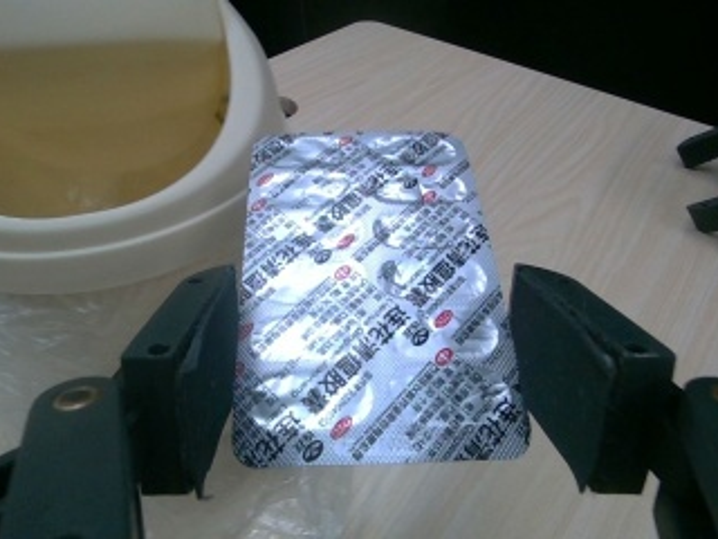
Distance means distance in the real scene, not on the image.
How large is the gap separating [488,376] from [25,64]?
15.2cm

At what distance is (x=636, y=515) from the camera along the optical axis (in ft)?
0.73

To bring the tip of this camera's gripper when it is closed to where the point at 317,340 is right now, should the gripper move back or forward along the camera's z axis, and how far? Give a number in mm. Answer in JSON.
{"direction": "back", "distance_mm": 19}

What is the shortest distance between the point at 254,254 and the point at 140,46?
86mm

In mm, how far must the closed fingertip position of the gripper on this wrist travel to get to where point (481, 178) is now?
304

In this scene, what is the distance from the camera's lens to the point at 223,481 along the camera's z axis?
0.22 m

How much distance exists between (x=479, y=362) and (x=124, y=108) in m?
0.14

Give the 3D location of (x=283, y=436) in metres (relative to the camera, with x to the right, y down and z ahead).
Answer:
(-0.013, 0.030, 0.086)

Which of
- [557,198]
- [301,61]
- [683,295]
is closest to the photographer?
[683,295]

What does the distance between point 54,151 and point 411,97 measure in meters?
0.37

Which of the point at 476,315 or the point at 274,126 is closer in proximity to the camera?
the point at 476,315

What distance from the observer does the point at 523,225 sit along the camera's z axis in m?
0.35

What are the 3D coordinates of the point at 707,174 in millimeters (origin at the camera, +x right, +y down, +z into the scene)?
(282, -77, 411)

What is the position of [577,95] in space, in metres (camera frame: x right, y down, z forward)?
(0.215, -0.171, 0.492)

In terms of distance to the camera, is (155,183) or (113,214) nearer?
(113,214)

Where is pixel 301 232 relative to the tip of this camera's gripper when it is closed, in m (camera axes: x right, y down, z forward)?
(-0.015, -0.016, -0.004)

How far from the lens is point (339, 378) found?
0.09 meters

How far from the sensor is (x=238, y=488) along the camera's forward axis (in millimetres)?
215

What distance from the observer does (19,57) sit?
0.438ft

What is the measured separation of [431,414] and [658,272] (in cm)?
30.4

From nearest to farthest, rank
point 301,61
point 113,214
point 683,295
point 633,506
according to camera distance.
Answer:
1. point 113,214
2. point 633,506
3. point 683,295
4. point 301,61

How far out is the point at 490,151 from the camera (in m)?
0.42

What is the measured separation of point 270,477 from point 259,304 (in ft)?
0.50

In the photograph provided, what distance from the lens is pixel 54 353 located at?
14.6 cm

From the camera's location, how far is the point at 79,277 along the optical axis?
13.2 centimetres

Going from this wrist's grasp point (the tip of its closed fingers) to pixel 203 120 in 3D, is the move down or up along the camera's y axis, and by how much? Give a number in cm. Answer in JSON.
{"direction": "up", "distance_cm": 6.4}
